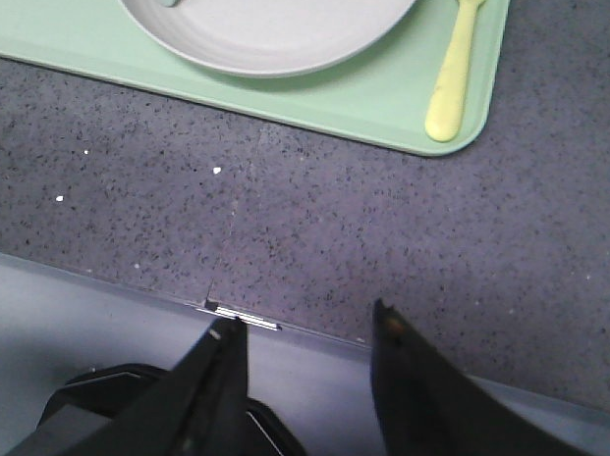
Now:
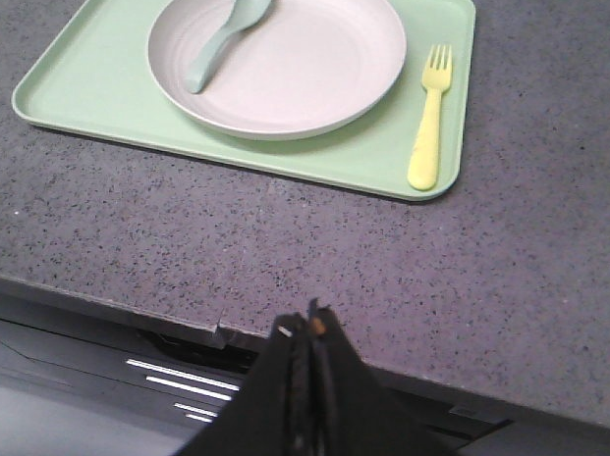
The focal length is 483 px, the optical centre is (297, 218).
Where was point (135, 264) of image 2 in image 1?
[113, 229]
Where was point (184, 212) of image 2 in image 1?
[164, 166]
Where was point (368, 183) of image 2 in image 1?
[377, 132]
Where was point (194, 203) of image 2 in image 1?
[174, 155]
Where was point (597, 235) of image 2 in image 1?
out of view
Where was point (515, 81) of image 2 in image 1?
out of view
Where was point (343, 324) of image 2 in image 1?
[341, 301]
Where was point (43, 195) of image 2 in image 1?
[3, 143]
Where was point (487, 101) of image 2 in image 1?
[529, 16]
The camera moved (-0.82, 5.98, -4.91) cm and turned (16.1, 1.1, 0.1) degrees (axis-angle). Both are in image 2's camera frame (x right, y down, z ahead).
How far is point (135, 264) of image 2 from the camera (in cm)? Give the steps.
In image 1: (113, 229)
Lens distortion: small
Corrected for the turn = (113, 229) rotated by (-16.1, -1.1, -0.1) degrees = (93, 370)
Shift in y = 370 − 264 = 106 px
Pixels from centre = 370 − 218 = 152 px
Depth = (focal length × move down − pixels from centre × move ahead) ÷ shift = (483 × 5.98 − 152 × (-4.91)) ÷ 106 = (2888.34 − (-746.32)) ÷ 106 = 3634.66 ÷ 106 = 34.3 cm
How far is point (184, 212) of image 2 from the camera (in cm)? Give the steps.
In image 1: (164, 166)
Lens distortion: small
Corrected for the turn = (164, 166) rotated by (-16.1, -1.1, -0.1) degrees = (153, 303)
Shift in y = 303 − 212 = 91 px
Pixels from centre = 303 − 218 = 85 px
Depth = (focal length × move down − pixels from centre × move ahead) ÷ shift = (483 × 5.98 − 85 × (-4.91)) ÷ 91 = (2888.34 − (-417.35)) ÷ 91 = 3305.69 ÷ 91 = 36.3 cm
